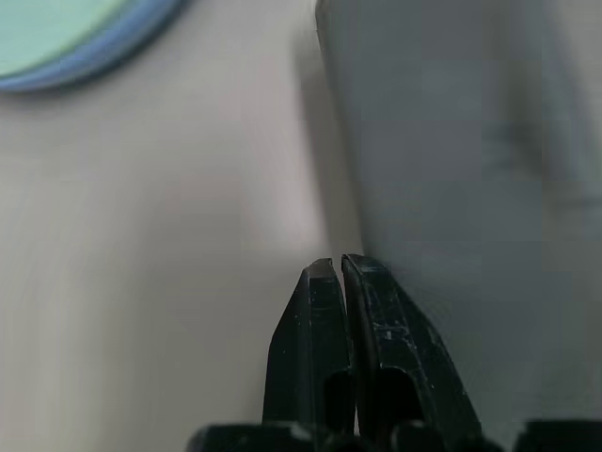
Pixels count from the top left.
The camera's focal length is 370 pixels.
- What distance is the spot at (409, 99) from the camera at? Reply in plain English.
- The camera is 11.0 centimeters from the spot at (409, 99).
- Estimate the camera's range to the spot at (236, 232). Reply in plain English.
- 14.8 centimeters, roughly.
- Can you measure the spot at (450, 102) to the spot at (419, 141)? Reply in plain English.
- Somewhere around 1.5 centimeters.
